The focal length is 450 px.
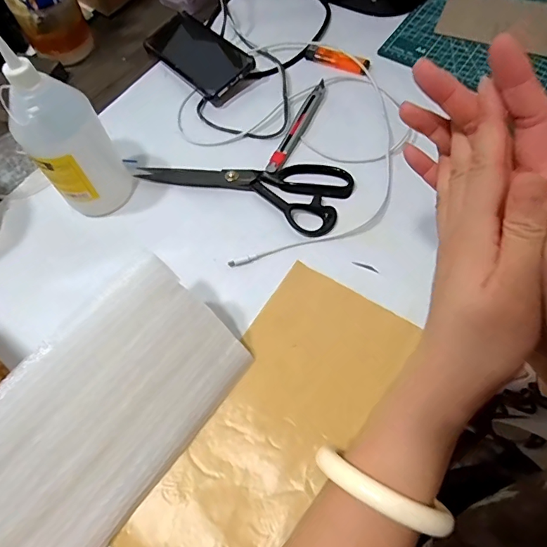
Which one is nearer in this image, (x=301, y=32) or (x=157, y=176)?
(x=157, y=176)

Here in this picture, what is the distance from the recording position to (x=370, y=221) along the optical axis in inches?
18.77

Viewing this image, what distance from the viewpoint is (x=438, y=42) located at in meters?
0.596

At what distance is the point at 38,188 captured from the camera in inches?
20.86

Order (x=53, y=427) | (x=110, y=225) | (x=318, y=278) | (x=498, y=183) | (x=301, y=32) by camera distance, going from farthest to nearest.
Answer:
(x=301, y=32) → (x=110, y=225) → (x=318, y=278) → (x=53, y=427) → (x=498, y=183)

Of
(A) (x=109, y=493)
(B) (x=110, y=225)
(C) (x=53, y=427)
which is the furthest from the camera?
(B) (x=110, y=225)

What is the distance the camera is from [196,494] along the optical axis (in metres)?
0.383

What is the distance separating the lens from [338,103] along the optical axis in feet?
1.819

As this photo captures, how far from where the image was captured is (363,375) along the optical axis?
0.411 metres

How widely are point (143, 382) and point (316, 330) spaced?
0.167 m

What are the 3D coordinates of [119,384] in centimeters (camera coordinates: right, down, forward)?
(-12.0, 8.7, 35.3)

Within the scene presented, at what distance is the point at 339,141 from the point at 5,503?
1.529 ft

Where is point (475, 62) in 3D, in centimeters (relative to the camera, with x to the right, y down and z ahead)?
(26.1, -27.3, 57.3)

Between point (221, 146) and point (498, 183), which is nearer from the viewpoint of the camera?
point (498, 183)

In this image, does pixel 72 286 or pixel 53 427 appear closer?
pixel 53 427

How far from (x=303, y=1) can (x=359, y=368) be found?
21.43 inches

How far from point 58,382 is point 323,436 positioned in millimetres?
219

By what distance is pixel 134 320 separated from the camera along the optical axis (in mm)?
355

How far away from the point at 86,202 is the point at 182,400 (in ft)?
0.801

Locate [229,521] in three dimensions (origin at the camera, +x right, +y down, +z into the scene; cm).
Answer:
(-3.6, 20.4, 37.1)

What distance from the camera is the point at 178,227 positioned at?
19.64 inches

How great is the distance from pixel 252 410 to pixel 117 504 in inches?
5.21

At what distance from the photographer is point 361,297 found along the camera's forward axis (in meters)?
0.446
